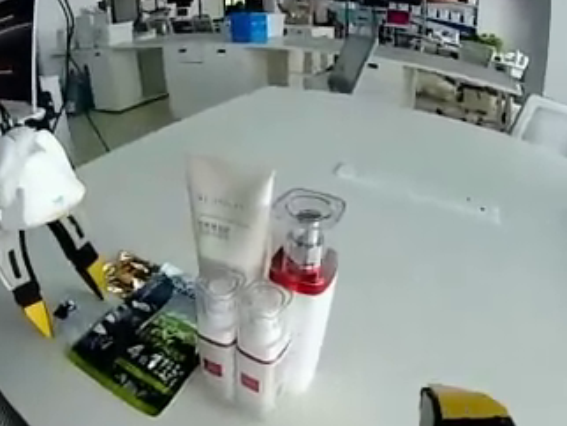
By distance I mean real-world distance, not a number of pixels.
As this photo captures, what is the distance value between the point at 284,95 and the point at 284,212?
0.997 m

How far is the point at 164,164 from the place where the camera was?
656mm

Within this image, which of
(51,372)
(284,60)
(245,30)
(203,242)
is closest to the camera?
(203,242)

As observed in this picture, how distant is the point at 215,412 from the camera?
0.834 ft

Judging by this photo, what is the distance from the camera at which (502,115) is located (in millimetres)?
3245

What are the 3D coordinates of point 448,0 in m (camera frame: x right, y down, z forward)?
(2.655, -3.157, 4.572)

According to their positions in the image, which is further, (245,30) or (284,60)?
(284,60)

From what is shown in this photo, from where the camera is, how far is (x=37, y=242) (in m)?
0.427

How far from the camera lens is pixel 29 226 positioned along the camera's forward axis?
0.725 feet

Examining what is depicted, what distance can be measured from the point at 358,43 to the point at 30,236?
2088 mm

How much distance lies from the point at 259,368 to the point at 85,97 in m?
3.946

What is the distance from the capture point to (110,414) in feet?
0.781

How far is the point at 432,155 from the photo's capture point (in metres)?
0.751

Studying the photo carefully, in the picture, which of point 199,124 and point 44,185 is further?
point 199,124

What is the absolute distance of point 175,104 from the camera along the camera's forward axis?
3143mm

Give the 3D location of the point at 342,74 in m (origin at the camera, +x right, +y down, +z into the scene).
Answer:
(0.381, -0.827, 2.126)

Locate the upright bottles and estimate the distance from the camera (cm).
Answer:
(265,301), 20.5 cm

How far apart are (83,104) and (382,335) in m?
3.911
